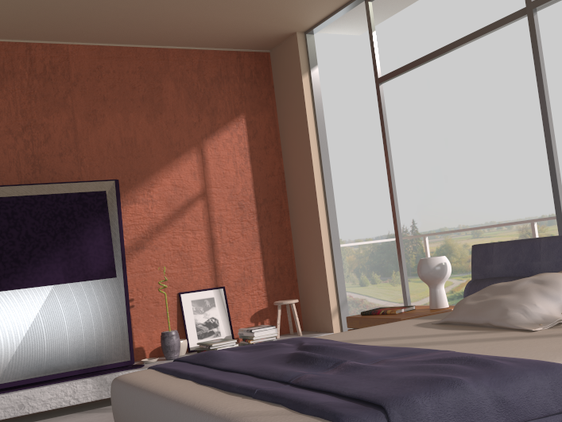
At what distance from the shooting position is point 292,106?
6.96 meters

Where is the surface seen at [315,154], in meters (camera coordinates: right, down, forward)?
(0.33, -0.54, 6.72)

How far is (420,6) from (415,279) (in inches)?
356

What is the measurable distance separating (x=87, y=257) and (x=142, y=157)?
119 cm

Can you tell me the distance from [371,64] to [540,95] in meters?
19.8

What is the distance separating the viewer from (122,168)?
6.43 m

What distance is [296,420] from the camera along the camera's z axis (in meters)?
1.96

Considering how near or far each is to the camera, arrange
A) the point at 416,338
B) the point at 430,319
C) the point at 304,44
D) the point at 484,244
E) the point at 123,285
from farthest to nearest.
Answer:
the point at 304,44 → the point at 123,285 → the point at 484,244 → the point at 430,319 → the point at 416,338

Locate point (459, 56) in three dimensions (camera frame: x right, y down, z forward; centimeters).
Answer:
(587, -509, 2304)

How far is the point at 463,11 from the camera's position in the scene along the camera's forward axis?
23.1 metres

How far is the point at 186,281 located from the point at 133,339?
2.32 feet

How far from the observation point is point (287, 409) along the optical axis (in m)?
2.10

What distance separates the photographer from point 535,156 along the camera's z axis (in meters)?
22.4

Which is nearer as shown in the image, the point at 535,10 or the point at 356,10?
the point at 535,10

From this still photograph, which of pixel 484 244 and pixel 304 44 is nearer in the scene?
pixel 484 244

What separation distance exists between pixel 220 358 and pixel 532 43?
9.23ft

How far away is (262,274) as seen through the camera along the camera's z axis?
22.8 ft

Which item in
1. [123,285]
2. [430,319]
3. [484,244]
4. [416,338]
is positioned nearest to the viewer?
[416,338]

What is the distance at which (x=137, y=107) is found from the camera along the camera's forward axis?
6.56 m

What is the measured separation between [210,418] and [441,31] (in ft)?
74.4

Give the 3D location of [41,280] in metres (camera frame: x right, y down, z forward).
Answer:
(-1.88, 0.55, 5.58)

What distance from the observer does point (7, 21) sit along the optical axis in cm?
571

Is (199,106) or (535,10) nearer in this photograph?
(535,10)
